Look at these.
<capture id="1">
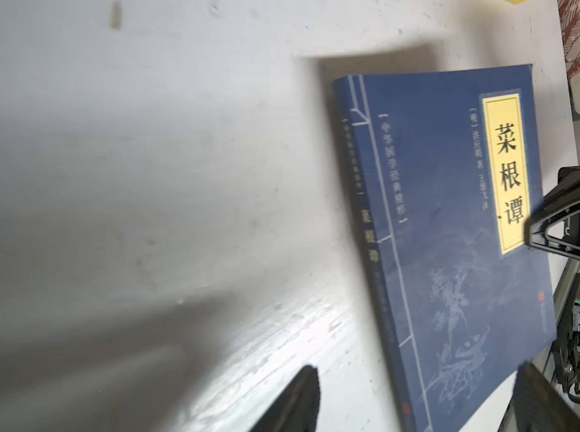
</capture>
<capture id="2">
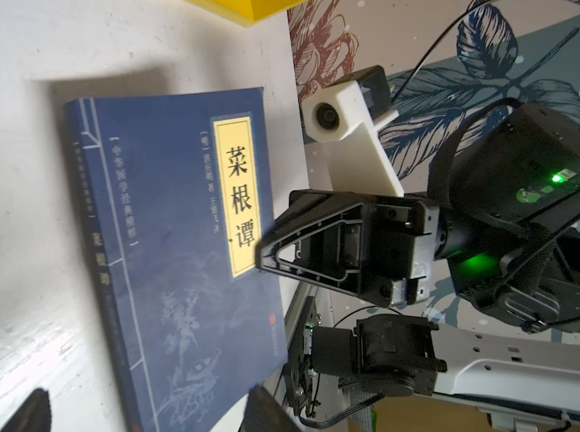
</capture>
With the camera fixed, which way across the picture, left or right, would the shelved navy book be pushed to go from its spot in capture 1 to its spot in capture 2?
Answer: left
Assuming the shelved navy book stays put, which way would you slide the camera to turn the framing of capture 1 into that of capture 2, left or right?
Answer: right
